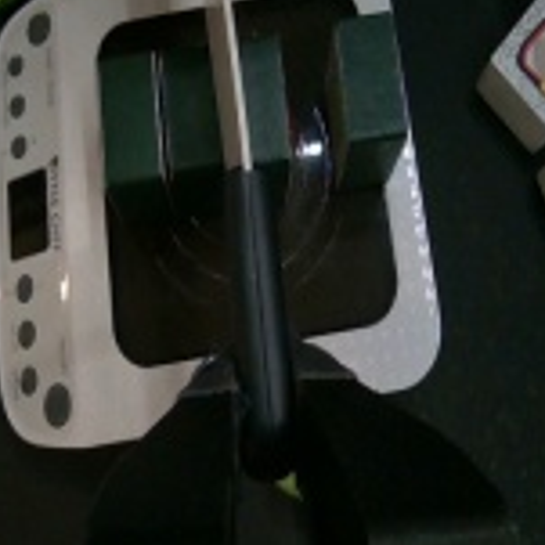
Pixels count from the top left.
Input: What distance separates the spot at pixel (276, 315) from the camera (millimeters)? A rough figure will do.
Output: 121 mm
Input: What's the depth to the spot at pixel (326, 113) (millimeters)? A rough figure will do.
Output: 251 mm
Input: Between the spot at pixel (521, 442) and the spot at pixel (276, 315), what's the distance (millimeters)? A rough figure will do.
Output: 179 mm
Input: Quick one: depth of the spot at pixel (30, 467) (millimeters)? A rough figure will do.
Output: 254 mm
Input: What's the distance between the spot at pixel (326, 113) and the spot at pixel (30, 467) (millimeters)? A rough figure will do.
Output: 181 mm
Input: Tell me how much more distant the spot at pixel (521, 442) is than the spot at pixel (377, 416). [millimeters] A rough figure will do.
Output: 154 mm
